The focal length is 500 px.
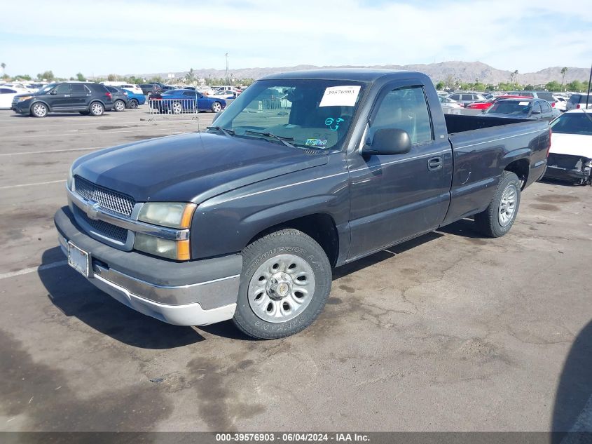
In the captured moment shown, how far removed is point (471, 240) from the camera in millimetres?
6160

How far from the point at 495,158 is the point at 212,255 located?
12.3ft

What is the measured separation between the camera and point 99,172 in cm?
371

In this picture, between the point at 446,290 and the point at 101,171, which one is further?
the point at 446,290

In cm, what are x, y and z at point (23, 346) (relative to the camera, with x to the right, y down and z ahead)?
(-197, 90, 360)

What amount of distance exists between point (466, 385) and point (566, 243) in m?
3.72

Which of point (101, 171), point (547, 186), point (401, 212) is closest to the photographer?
point (101, 171)

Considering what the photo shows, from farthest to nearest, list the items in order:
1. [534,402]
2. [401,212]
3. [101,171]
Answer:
[401,212]
[101,171]
[534,402]

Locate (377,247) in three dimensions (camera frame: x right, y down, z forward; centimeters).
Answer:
(71, 23, 437)

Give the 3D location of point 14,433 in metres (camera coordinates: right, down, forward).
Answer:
(-1.55, 1.16, 2.74)

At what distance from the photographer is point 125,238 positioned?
334 centimetres

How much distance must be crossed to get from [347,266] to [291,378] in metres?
2.13

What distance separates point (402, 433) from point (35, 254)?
4388mm

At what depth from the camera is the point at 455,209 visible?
16.9ft

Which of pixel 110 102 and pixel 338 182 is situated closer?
pixel 338 182

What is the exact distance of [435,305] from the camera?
4.36m

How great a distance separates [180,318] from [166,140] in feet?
6.40

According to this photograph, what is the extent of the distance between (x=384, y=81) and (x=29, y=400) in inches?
139

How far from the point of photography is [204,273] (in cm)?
311

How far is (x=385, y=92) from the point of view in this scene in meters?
4.28

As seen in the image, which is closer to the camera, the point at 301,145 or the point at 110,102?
the point at 301,145

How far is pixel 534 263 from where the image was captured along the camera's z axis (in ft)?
17.7

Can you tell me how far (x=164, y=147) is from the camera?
414cm
